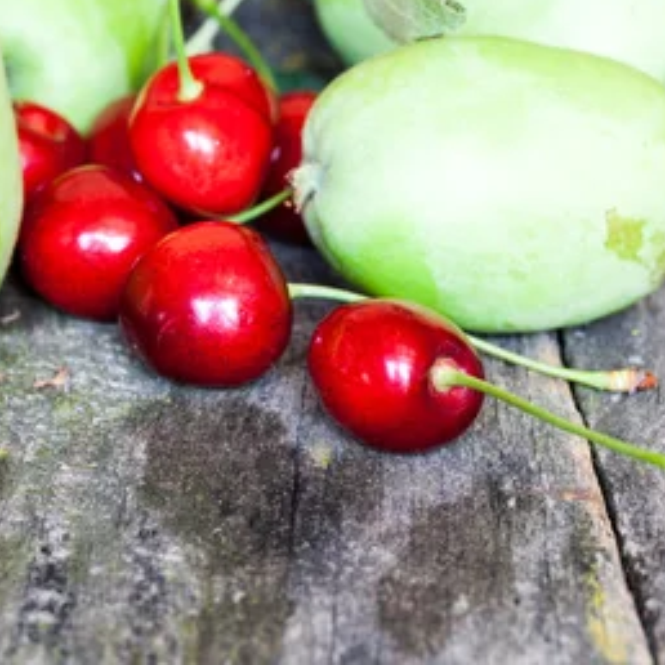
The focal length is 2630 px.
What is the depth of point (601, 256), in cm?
31.4
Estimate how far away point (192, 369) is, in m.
0.31
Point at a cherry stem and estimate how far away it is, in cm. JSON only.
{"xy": [509, 356], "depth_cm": 31.0}
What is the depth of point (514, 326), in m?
0.32
